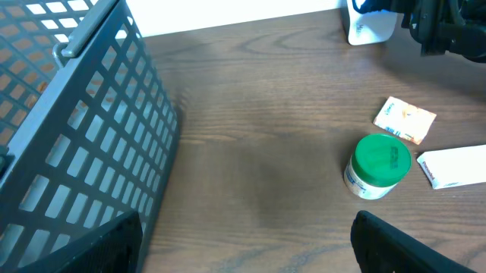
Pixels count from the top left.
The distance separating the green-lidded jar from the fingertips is 26.7 cm.
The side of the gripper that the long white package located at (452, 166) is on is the right.
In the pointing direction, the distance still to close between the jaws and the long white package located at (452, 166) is 22.2 cm.
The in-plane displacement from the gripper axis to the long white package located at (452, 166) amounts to 29.4 cm right and 11.8 cm down.
